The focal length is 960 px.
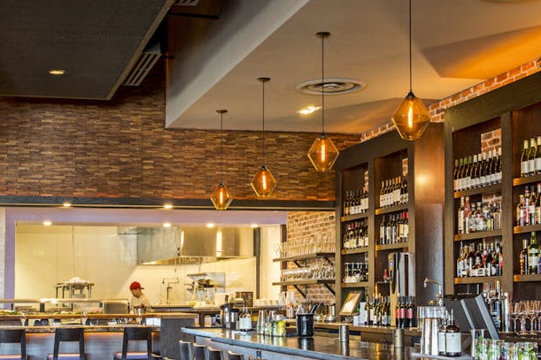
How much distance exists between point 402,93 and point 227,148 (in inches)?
130

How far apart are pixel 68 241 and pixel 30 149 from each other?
5.22 meters

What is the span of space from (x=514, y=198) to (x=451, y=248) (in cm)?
115

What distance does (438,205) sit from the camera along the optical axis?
9.70m

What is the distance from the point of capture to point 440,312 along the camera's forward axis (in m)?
5.10

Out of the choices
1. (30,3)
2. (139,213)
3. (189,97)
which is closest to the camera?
(30,3)

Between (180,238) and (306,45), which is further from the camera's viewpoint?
(180,238)

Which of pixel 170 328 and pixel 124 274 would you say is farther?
pixel 124 274

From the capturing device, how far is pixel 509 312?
742 cm

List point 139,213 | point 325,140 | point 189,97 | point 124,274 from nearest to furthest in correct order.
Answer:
point 325,140, point 189,97, point 139,213, point 124,274

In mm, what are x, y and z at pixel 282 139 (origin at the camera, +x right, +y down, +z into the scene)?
(150, -520, 12349)

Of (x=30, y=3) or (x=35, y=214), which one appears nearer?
(x=30, y=3)

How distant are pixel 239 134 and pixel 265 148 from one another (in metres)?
0.36

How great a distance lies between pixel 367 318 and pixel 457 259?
1.79 metres

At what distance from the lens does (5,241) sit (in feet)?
46.6

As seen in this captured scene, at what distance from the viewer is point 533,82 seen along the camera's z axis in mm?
7471

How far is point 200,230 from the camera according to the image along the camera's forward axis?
15956 millimetres

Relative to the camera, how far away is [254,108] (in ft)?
34.3

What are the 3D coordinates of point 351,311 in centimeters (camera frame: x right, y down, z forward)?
(90, 145, 1056)

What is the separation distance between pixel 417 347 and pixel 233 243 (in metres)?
11.5

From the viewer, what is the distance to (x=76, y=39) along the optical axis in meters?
7.99

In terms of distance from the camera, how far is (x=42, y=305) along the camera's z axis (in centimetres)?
1428

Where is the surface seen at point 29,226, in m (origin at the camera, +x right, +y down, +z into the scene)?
(-3.95, 0.78, 16.16)
